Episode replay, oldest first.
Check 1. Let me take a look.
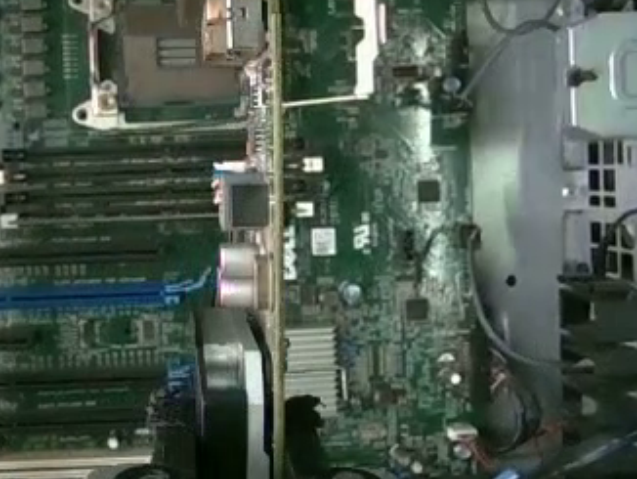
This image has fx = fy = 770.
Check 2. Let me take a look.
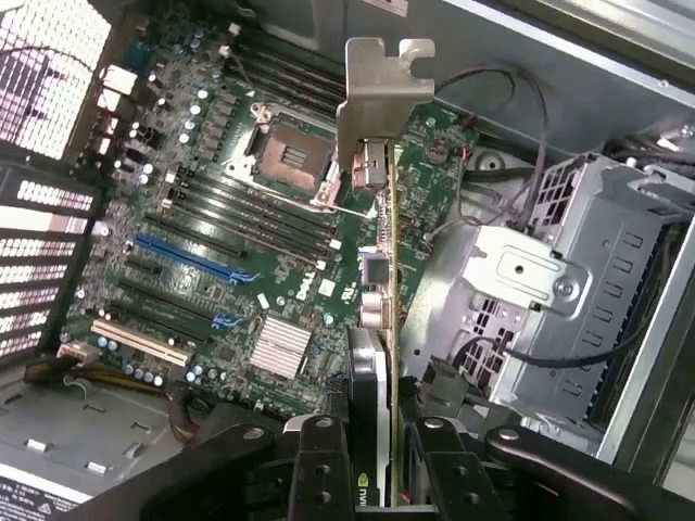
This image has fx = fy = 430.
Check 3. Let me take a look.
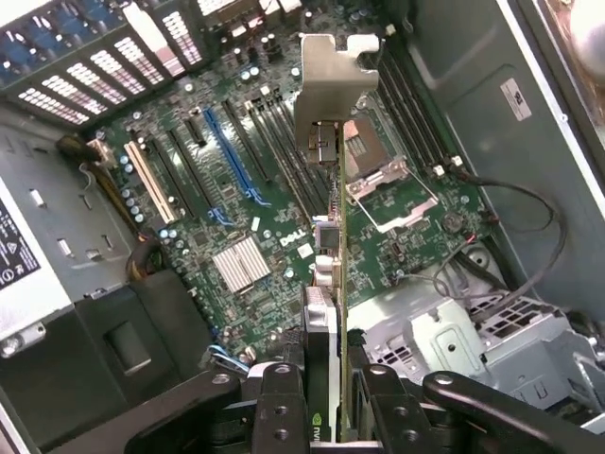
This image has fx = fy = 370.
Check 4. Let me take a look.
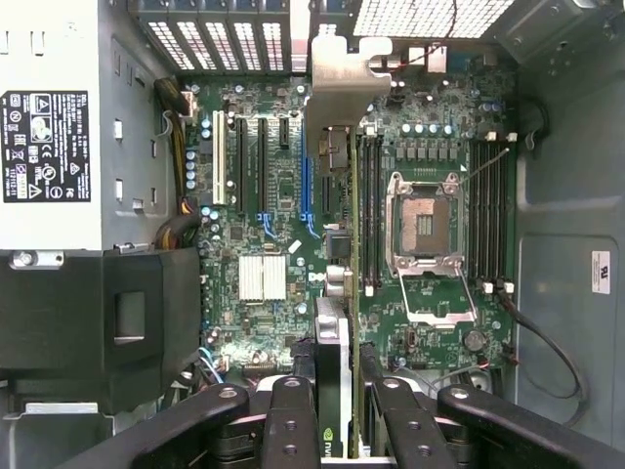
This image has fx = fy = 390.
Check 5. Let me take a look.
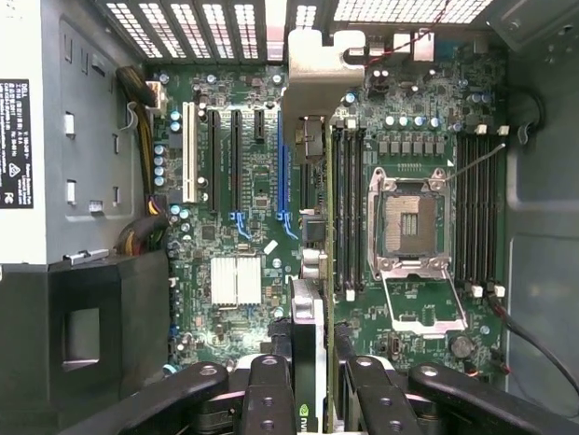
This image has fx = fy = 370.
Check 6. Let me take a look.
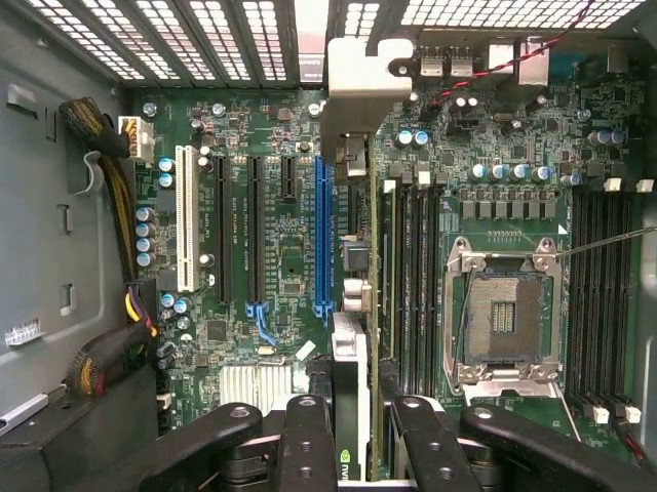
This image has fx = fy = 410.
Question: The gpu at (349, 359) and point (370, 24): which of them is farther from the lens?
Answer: Looks like point (370, 24).

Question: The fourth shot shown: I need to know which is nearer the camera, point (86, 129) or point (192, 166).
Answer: It's point (86, 129).

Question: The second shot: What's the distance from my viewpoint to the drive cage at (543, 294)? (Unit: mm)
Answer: Somewhere near 299 mm.

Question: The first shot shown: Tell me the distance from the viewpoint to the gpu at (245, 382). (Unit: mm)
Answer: It's 136 mm away.

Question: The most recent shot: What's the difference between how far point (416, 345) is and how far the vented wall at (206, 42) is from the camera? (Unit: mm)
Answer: Estimated 71 mm.

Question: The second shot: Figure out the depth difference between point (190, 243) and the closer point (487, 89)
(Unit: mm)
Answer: Approximately 51 mm.

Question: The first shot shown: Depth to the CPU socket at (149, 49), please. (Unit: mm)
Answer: Roughly 359 mm from the viewpoint.

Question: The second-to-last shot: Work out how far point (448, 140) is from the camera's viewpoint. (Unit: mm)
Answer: Around 336 mm.

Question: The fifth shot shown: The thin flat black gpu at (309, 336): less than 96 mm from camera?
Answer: no

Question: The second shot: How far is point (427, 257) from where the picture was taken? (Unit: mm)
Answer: Roughly 378 mm.

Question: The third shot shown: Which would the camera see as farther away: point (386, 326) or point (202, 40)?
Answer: Point (386, 326) is deeper.

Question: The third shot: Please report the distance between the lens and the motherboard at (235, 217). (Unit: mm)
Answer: The camera is 373 mm from the motherboard at (235, 217).

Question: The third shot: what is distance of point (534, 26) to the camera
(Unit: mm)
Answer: Around 228 mm.

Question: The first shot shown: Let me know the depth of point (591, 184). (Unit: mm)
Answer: Roughly 412 mm.

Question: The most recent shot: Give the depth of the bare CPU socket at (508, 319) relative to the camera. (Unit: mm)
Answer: Maybe 258 mm.

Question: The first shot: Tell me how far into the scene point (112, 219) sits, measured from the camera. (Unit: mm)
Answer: Roughly 362 mm from the viewpoint.

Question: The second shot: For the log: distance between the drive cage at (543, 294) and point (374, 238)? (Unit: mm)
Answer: Around 145 mm, point to point.

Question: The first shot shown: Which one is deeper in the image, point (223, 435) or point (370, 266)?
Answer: Point (370, 266).

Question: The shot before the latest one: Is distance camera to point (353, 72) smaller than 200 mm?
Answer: yes

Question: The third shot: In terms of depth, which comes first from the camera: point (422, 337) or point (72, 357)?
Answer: Looks like point (72, 357).

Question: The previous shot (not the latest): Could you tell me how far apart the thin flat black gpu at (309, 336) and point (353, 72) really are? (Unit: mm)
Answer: I'd say 89 mm.

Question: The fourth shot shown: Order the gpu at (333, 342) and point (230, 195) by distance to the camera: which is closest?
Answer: I'd say the gpu at (333, 342).

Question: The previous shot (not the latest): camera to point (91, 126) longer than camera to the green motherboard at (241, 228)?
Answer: no

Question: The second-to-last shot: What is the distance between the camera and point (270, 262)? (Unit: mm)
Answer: It's roughly 332 mm from the lens.

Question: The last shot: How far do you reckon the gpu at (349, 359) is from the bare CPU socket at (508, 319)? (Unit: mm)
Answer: approx 166 mm

